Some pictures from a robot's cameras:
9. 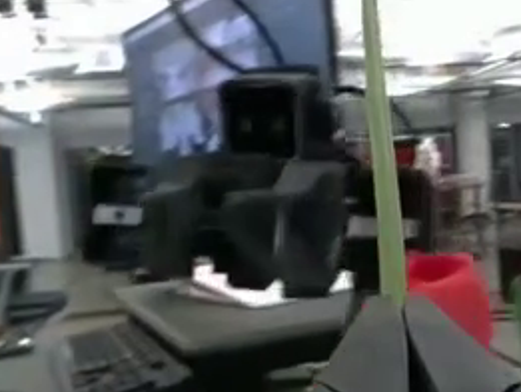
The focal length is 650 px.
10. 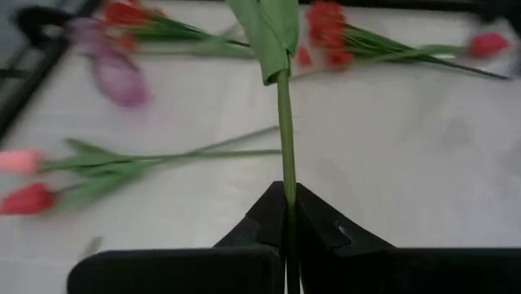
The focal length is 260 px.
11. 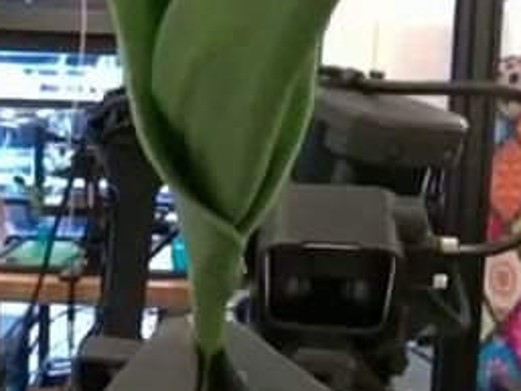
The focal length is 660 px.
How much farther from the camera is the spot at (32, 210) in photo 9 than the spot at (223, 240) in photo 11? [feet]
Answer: 15.9 feet.
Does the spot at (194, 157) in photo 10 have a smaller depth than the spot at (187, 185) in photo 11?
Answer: No.
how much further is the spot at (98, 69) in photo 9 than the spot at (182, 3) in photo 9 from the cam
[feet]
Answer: 12.1 feet.
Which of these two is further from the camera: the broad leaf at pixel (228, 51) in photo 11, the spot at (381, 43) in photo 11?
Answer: The spot at (381, 43) in photo 11.
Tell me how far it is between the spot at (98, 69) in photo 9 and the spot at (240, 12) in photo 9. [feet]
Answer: 13.4 feet.
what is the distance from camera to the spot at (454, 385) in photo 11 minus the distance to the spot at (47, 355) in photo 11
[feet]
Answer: -6.7 feet.
